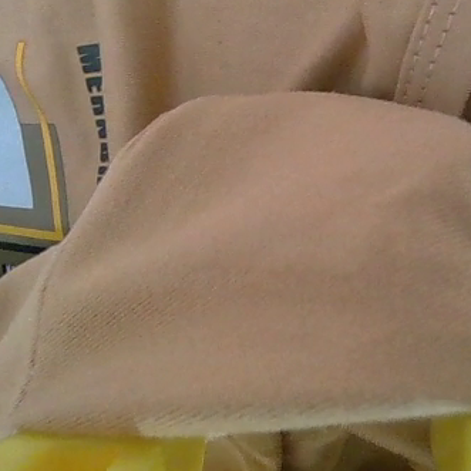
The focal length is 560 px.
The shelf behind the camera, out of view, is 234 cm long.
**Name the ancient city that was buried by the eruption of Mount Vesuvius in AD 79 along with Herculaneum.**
Pompeii

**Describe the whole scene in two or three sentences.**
Soft tan cloth fills nearly all of the view, with a large fold lying across the middle. Part of a print with dark lettering and light blue, grey and yellow areas shows at the left, and a line of stitching runs near the top right. Bright yellow shapes are visible at the bottom left and bottom right corners.

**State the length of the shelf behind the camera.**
The shelf behind the camera is 234 cm long.

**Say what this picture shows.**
A close-up of folded tan fabric with part of a printed design on it and bright yellow pieces along the bottom edge.

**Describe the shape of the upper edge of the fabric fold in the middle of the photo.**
A rounded, arch-like curve

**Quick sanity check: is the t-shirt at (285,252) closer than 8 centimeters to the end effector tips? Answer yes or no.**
yes

